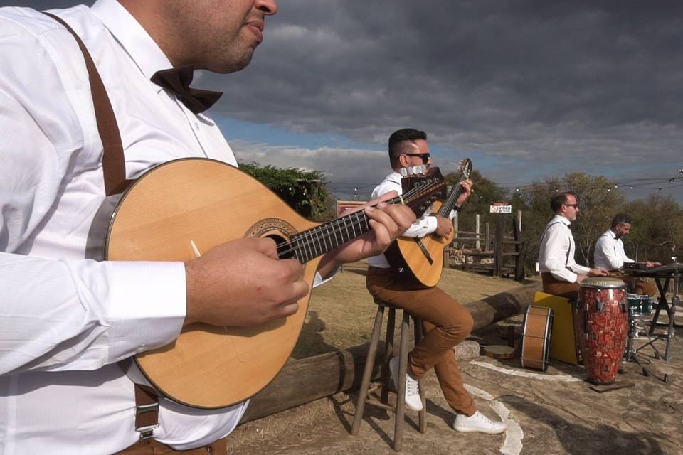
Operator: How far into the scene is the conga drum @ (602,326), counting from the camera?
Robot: 4.01 m.
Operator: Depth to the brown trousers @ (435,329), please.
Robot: 3.16 m.
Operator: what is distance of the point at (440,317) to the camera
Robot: 3.12 m.
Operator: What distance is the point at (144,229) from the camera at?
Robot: 1.22 m.
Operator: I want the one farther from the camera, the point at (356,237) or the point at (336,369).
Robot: The point at (336,369).
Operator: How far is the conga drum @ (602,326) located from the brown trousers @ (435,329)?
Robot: 1.58 m.
